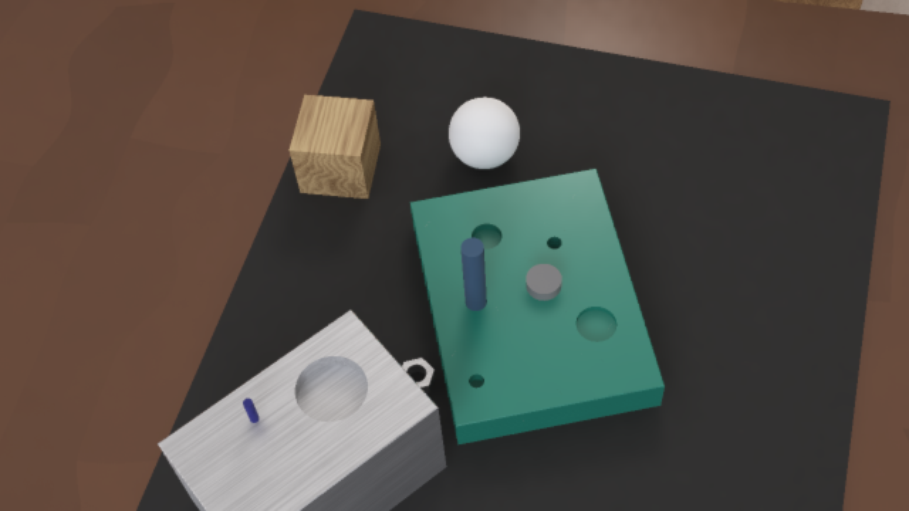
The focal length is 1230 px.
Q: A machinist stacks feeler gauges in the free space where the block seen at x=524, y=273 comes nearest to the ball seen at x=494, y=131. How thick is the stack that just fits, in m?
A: 0.019 metres
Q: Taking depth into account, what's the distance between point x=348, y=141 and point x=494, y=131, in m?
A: 0.079 metres
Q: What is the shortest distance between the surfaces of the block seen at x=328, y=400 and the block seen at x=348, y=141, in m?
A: 0.111 metres
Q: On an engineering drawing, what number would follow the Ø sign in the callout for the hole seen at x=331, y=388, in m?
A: 0.033 metres
